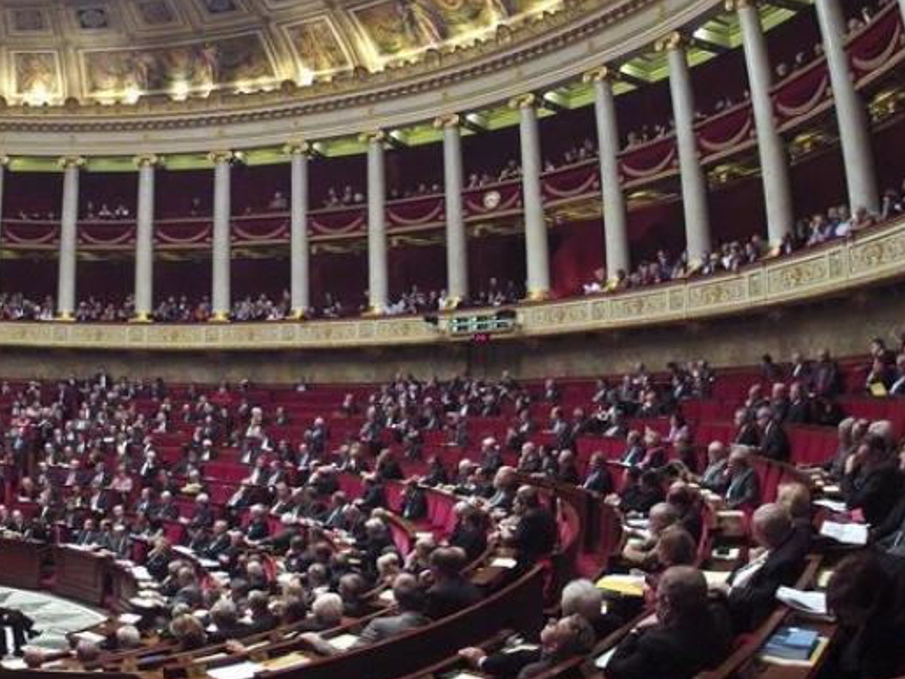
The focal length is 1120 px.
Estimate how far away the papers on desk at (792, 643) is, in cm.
434.0
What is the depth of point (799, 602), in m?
4.945
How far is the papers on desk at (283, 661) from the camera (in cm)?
703.1
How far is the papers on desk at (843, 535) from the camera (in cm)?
632.8
